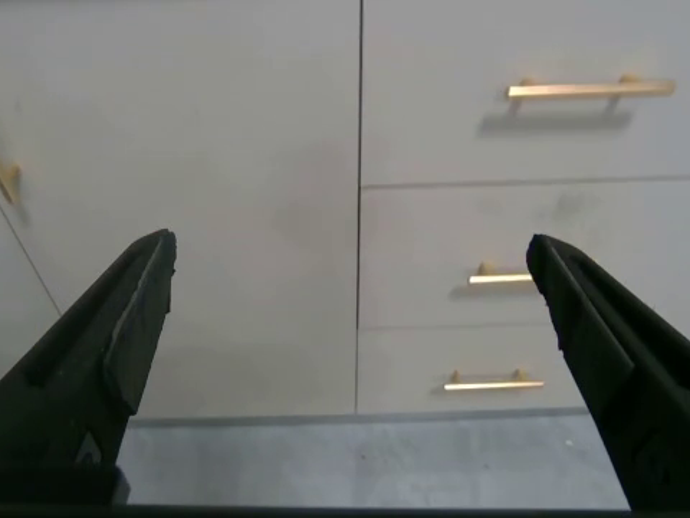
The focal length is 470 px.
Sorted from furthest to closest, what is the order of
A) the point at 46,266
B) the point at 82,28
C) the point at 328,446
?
the point at 328,446 > the point at 46,266 > the point at 82,28

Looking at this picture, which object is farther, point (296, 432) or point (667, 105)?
point (296, 432)

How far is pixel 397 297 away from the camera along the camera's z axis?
521mm

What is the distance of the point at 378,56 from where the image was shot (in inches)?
14.33

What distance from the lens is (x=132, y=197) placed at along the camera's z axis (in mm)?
432

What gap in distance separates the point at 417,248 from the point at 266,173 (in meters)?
0.170

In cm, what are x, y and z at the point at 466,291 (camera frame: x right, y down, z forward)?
(13.3, 3.5, 52.1)

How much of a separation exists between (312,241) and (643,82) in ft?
1.007

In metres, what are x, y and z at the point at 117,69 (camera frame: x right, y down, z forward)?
(-0.179, -0.149, 0.359)

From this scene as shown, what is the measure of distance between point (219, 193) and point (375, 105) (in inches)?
6.41

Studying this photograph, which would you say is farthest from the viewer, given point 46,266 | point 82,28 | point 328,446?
point 328,446

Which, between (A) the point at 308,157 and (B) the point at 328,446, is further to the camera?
(B) the point at 328,446

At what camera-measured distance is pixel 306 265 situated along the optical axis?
49.0 centimetres

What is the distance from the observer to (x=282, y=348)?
57.0 centimetres

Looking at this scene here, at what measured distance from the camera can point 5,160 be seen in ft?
1.323

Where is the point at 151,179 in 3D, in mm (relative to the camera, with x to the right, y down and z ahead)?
(-176, -73, 421)

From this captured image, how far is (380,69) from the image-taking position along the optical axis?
370 millimetres

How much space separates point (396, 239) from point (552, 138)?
0.165 metres

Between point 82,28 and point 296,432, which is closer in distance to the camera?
point 82,28

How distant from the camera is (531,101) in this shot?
0.395m

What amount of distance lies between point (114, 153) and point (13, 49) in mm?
103

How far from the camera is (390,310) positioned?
53.4cm

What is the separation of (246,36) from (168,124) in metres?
0.100
